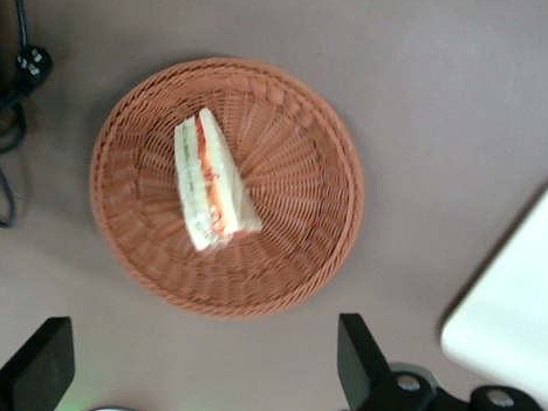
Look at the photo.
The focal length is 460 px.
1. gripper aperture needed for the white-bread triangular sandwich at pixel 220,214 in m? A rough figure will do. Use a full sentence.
The white-bread triangular sandwich at pixel 220,214 is approximately 0.06 m in width.
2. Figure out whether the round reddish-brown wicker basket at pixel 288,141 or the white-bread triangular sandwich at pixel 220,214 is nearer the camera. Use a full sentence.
In this photo, of the white-bread triangular sandwich at pixel 220,214 and the round reddish-brown wicker basket at pixel 288,141, the one closer to the camera is the white-bread triangular sandwich.
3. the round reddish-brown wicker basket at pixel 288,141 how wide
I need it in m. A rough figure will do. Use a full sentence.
The round reddish-brown wicker basket at pixel 288,141 is approximately 0.29 m in width.
